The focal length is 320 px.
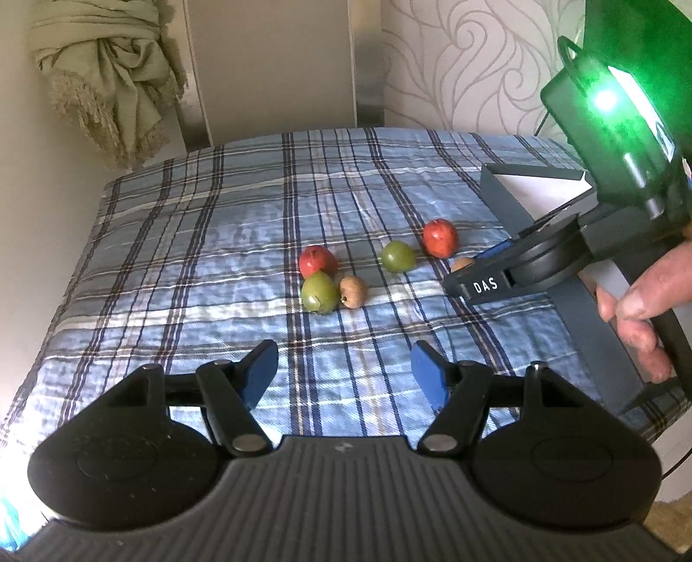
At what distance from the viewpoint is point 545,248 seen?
0.117 meters

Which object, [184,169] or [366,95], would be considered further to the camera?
[366,95]

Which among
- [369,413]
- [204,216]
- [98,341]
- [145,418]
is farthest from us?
[204,216]

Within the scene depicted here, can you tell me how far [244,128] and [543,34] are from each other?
0.689 meters

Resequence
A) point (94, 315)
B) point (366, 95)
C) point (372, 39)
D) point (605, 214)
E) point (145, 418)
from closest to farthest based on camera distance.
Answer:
point (145, 418) < point (605, 214) < point (94, 315) < point (372, 39) < point (366, 95)

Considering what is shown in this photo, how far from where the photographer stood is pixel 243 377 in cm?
9.8

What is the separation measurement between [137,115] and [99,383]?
17.23 inches

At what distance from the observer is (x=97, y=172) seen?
16.20 inches

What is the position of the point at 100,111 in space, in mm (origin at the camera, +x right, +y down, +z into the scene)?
(-356, -233, 325)

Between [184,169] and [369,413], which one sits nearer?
[369,413]

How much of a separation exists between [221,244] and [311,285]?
0.447 feet

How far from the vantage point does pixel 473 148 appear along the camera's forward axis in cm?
47.2

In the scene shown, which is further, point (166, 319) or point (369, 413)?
point (166, 319)

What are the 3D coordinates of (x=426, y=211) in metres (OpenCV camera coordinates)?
(0.087, -0.065, 0.337)

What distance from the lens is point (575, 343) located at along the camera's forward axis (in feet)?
0.626

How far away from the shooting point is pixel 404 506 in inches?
1.68

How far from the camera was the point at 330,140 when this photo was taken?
1.494 ft

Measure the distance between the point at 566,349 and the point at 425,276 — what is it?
13.1cm

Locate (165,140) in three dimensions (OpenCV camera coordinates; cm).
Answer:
(-31.7, -23.2, 47.4)

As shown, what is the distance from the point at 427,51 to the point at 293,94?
0.280 meters

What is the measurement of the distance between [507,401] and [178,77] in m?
0.639

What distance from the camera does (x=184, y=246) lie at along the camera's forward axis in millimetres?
318

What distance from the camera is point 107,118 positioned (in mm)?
343
